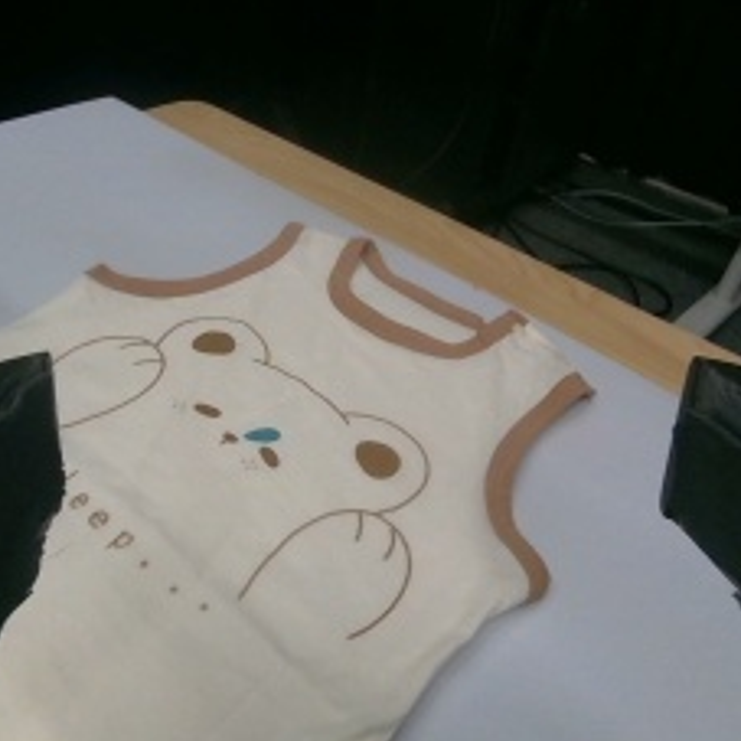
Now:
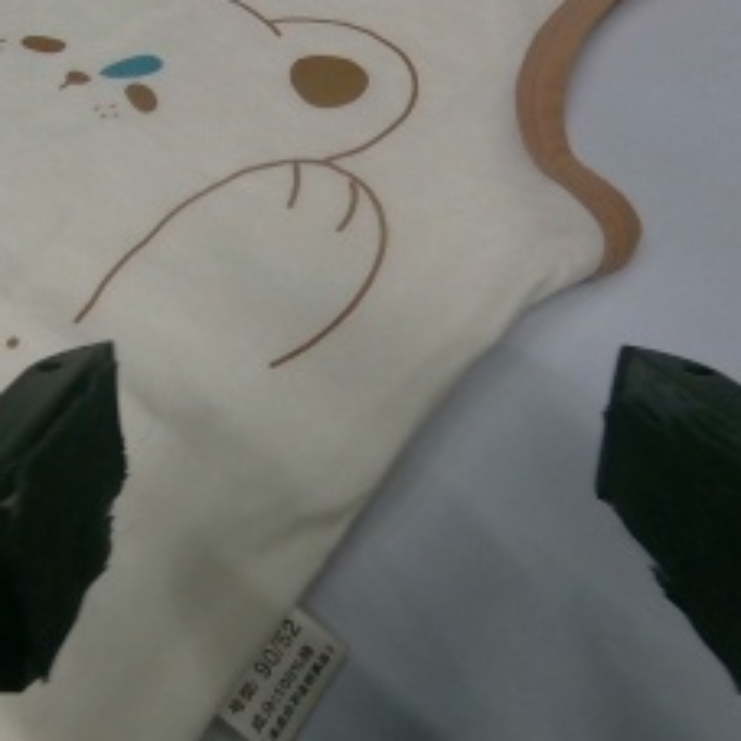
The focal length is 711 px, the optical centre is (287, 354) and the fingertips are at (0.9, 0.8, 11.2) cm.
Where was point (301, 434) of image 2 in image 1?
[365, 680]
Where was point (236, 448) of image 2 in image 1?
[331, 685]
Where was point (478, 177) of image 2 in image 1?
[462, 535]
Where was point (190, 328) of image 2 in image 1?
[304, 610]
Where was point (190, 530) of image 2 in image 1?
[308, 727]
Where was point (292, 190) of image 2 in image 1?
[357, 530]
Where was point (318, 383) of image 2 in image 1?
[374, 651]
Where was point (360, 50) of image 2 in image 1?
[396, 441]
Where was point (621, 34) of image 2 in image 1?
[547, 450]
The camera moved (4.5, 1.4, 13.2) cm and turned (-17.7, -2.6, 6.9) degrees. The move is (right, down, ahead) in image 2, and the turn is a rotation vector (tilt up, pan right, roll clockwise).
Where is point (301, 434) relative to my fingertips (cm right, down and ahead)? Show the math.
Same point in image 1: (365, 680)
Lens distortion: small
With the camera's turn undone = (365, 680) rotated by (17.7, 2.6, -6.9) degrees = (413, 430)
Parallax in x = 413 - 301 = 112 px
Pixels from centre = 413 - 287 = 126 px
Depth = (focal length × move right - pixels from centre × move ahead) / parallax = (711 × 4.5 - 126 × 13.2) / 112 = (3199.5 - 1663.2) / 112 = 1536.3 / 112 = 13.7 cm
Right of the camera = (x - centre x) × depth / focal length = (301 - 287) × 13.7 / 711 = 0.3 cm
Down from the camera = (y - centre y) × depth / focal length = (434 - 354) × 13.7 / 711 = 1.5 cm
Offset = (right, down, depth) - fingertips = (0.3, 1.5, 13.7) - (0.9, 0.8, 11.2) = (-0.6, 0.7, 2.5) cm
Between the fingers? no
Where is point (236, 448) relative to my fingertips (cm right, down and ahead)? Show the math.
Same point in image 1: (331, 685)
Lens distortion: small
With the camera's turn undone = (331, 685) rotated by (17.7, 2.6, -6.9) degrees = (382, 437)
Parallax in x = 382 - 236 = 146 px
Pixels from centre = 382 - 287 = 95 px
Depth = (focal length × move right - pixels from centre × move ahead) / parallax = (711 × 4.5 - 95 × 13.2) / 146 = (3199.5 - 1254) / 146 = 1945.5 / 146 = 13.3 cm
Right of the camera = (x - centre x) × depth / focal length = (236 - 287) × 13.3 / 711 = -1.0 cm
Down from the camera = (y - centre y) × depth / focal length = (448 - 354) × 13.3 / 711 = 1.8 cm
Offset = (right, down, depth) - fingertips = (-1.0, 1.8, 13.3) - (0.9, 0.8, 11.2) = (-1.9, 1.0, 2.1) cm
Between the fingers? no
